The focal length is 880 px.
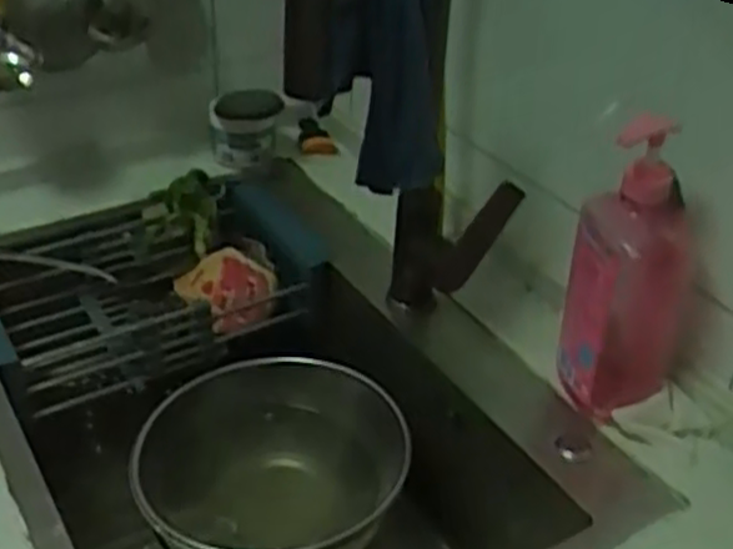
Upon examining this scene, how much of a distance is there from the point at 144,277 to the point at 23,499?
37.3 cm

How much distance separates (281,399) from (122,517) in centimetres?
24.8

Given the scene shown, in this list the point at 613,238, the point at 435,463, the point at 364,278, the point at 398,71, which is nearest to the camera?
the point at 398,71

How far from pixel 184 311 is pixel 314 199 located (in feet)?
0.752

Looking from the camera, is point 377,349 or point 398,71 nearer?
point 398,71

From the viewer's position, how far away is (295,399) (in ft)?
3.033

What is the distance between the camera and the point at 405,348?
0.859 metres

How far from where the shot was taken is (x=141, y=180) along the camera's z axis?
101.0cm

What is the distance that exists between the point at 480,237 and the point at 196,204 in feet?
1.314

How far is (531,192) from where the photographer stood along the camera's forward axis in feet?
3.106

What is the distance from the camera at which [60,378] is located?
3.003ft

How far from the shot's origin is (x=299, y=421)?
0.912m

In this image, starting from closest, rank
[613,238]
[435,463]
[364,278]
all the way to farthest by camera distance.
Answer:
[613,238] → [435,463] → [364,278]

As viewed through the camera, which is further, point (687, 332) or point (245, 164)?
point (245, 164)

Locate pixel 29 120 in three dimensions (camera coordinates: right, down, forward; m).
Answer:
(-0.356, -0.163, 0.920)

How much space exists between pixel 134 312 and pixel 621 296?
0.513m

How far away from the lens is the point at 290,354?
0.939 metres

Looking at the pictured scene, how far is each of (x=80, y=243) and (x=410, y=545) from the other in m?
0.495

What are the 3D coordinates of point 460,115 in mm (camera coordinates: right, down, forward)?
(101, -171, 948)

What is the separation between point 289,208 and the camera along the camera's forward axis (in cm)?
105.6

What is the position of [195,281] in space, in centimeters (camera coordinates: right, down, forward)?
(-18.7, 0.8, 95.9)

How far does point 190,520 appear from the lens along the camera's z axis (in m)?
0.822

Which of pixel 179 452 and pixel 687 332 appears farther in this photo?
pixel 179 452
